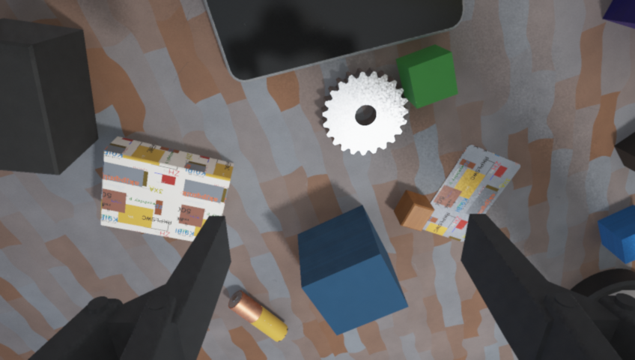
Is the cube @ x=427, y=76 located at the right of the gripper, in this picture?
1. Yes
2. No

1.

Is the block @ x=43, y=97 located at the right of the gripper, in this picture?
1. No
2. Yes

1.

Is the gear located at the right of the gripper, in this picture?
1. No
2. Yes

2.

